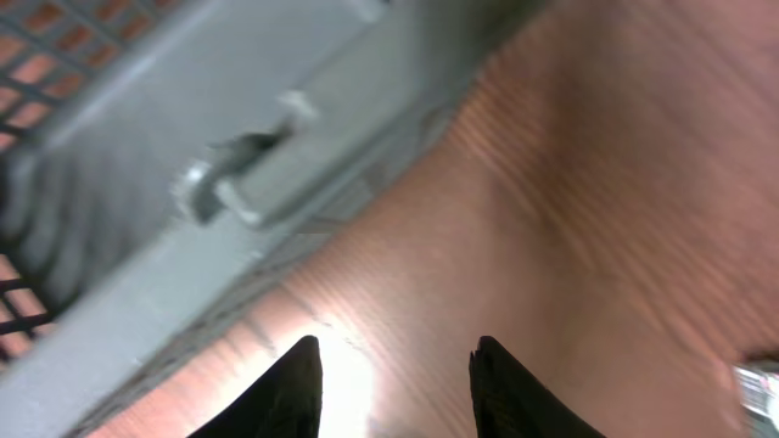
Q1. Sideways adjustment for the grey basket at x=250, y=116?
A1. The left-right offset of the grey basket at x=250, y=116 with respect to the end effector is 0.117 m to the left.

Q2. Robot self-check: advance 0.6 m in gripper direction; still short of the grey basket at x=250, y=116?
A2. no

